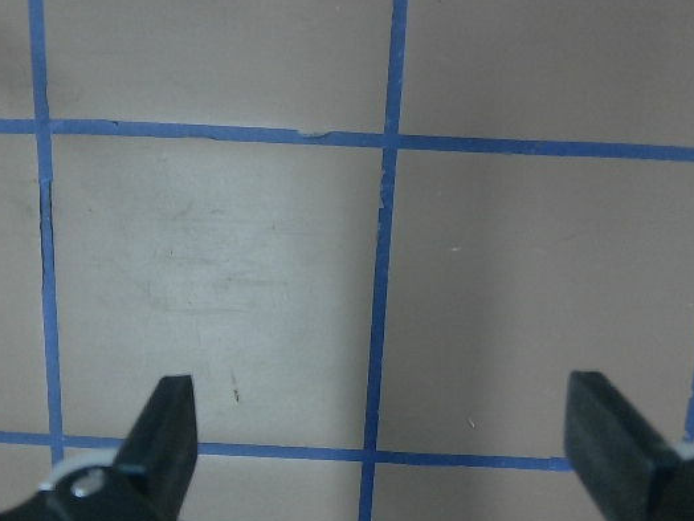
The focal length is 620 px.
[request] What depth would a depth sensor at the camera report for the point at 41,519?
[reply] about 9.6 centimetres
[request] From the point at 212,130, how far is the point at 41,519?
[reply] about 35.1 centimetres
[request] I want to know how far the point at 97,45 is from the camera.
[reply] about 40.5 centimetres
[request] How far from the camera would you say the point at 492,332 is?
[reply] about 45.5 centimetres
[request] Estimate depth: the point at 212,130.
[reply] about 41.9 centimetres
